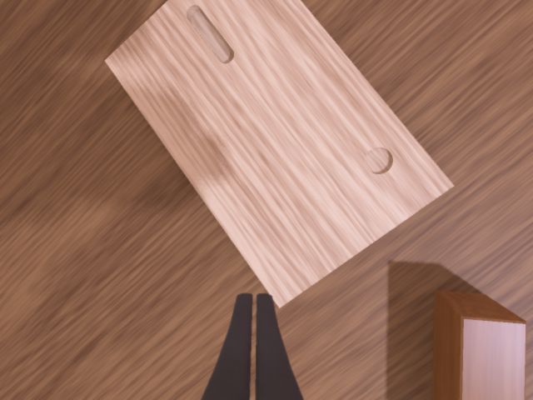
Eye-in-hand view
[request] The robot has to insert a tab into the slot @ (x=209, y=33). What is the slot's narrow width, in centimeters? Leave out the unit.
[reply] 1.0
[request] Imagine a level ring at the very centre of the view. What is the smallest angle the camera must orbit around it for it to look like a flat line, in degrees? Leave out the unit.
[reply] 78
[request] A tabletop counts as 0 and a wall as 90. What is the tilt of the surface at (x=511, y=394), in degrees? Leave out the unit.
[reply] 0
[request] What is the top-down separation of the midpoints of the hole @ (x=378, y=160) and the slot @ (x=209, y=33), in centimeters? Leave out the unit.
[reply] 12.0
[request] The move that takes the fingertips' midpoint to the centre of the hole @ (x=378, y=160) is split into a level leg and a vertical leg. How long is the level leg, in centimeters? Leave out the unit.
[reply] 5.9
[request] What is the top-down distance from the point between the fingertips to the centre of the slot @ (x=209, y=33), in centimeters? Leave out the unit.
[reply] 13.2
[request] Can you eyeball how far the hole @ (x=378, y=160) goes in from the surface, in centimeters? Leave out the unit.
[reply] 0.3
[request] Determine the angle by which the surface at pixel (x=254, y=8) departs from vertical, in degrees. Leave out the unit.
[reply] 90
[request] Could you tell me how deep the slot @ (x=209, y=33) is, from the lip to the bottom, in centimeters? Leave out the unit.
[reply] 0.7
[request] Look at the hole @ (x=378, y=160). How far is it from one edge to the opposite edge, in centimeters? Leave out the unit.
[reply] 1.4
